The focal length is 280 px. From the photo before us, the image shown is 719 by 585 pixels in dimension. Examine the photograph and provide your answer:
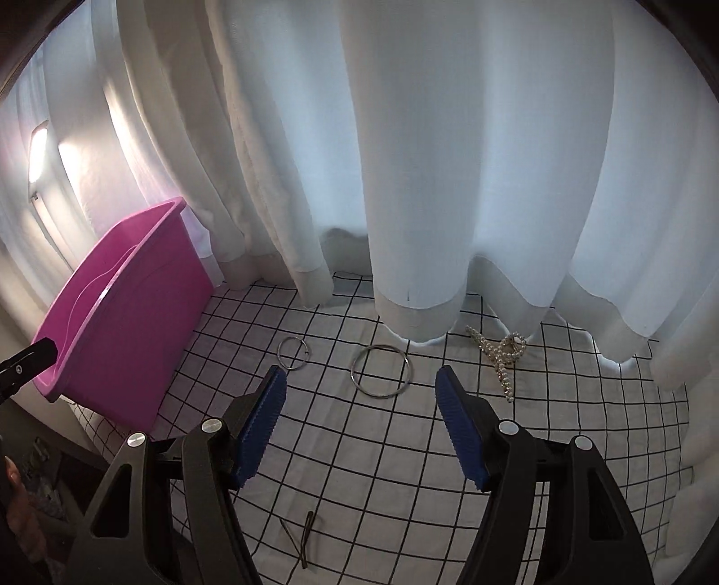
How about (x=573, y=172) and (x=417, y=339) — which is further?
(x=417, y=339)

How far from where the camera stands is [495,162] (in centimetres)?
23.3

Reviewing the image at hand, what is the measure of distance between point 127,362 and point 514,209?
1.632 ft

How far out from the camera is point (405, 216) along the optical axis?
0.219m

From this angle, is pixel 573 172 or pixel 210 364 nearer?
pixel 573 172

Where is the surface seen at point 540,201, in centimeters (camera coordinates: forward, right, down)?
(20.8, 16.9, -9.9)

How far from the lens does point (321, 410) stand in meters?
0.304

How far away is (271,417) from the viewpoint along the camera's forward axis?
9.5 centimetres

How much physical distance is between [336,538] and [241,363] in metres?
0.261

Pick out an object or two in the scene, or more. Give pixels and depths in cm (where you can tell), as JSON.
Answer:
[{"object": "pink bin", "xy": [134, 305], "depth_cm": 27.1}, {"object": "large ring", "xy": [381, 370]}]

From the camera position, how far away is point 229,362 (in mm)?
365

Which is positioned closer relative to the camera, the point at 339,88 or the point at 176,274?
the point at 339,88

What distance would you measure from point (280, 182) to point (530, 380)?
1.215ft

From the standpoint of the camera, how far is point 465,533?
19.2 centimetres

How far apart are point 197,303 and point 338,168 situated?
32.3 cm

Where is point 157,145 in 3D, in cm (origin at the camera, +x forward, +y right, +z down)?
(24.5, -27.0, -21.3)

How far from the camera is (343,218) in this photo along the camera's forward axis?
36.7 cm

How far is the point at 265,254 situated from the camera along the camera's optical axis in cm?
40.0
